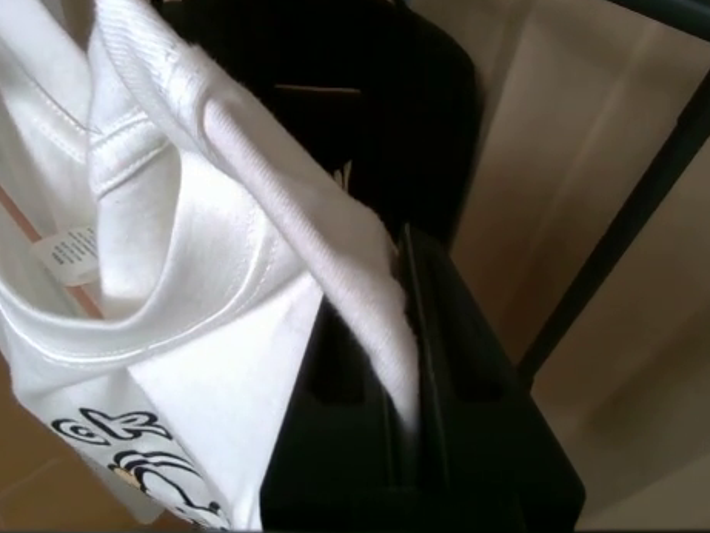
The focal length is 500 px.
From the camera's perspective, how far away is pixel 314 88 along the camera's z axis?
0.58 metres

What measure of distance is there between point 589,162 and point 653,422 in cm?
35.4

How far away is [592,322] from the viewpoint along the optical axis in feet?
2.08

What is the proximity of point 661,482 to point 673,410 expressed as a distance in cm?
14.8

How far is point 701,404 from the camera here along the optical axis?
56.7 centimetres

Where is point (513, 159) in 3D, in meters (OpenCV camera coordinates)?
(0.192, -0.131, 0.609)

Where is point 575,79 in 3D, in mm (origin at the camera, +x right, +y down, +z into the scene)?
(220, -188, 499)

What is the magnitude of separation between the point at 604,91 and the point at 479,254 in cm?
31.3

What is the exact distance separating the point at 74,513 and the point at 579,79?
4.171ft

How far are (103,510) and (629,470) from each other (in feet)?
3.49

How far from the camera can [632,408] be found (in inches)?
25.70

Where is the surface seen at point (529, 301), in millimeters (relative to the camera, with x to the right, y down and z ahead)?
(252, 50, 728)

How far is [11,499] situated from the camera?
3.582 ft

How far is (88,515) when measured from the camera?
1.09 meters

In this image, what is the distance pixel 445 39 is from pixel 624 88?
20.5cm

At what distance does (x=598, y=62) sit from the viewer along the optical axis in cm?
47.6

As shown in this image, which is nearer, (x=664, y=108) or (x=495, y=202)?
(x=664, y=108)

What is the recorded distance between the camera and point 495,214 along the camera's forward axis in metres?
0.69

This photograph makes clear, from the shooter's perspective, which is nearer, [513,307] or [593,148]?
[593,148]

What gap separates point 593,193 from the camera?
55.1 cm
